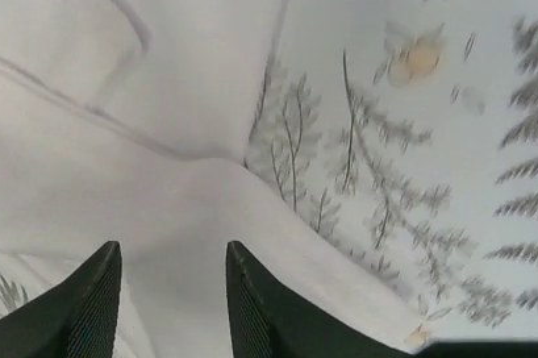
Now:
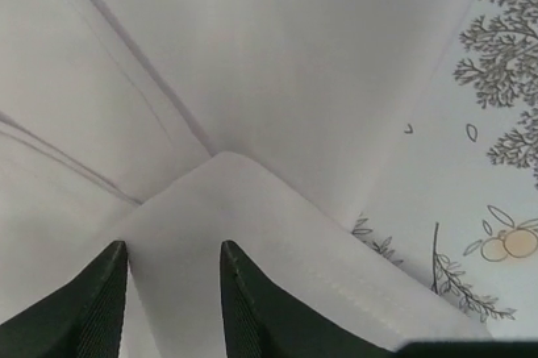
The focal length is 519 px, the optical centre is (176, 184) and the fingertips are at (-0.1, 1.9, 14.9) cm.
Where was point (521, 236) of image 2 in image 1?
[420, 54]
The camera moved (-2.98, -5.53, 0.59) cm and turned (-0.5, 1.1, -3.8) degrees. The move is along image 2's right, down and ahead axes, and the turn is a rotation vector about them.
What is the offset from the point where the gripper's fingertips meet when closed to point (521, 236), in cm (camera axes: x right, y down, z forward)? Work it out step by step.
Same point in image 1: (420, 54)
Lens distortion: small
With the camera's turn undone = (420, 54) rotated by (0.5, -1.1, 3.8) degrees = (417, 66)
Disparity in y = 66 − 236 = -170 px
Pixels from centre = 66 − 184 = -118 px
Depth = (focal length × move down − pixels from centre × move ahead) ÷ disparity = (519 × (-5.53) − (-118) × 0.59) ÷ (-170) = (-2870.07 − (-69.62)) ÷ (-170) = -2800.45 ÷ (-170) = 16.5 cm
Right of the camera = (x − centre x) × depth ÷ focal length = (521 − 176) × 16.5 ÷ 519 = 11.0 cm
Down from the camera = (y − centre y) × depth ÷ focal length = (236 − 184) × 16.5 ÷ 519 = 1.7 cm
Offset = (right, down, depth) − fingertips = (11.0, 1.7, 16.5) − (-0.1, 1.9, 14.9) = (11.1, -0.2, 1.6) cm
Between the fingers? no
